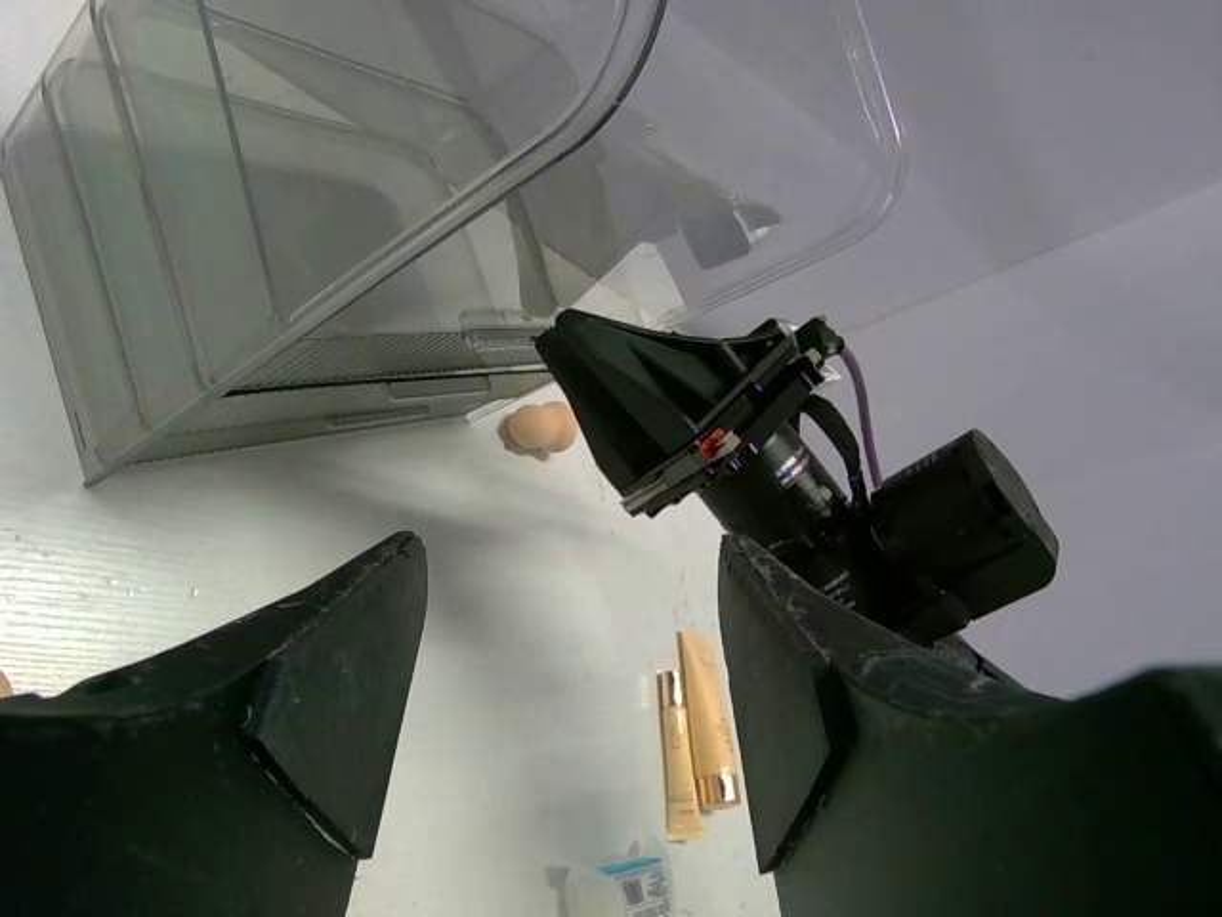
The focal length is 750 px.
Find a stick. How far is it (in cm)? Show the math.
Position in the image: (673, 755)
Edges: (662, 673), (686, 841)
Size in pixels = sqrt((686 - 662)**2 + (841 - 673)**2) = 170 px
True size ~ 12.6 cm
Distance = focal length * true size / size in pixels = 750 * 12.6 / 170 = 55.6 cm
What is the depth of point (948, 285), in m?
0.80
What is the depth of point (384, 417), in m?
0.44
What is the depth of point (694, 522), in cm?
74.5
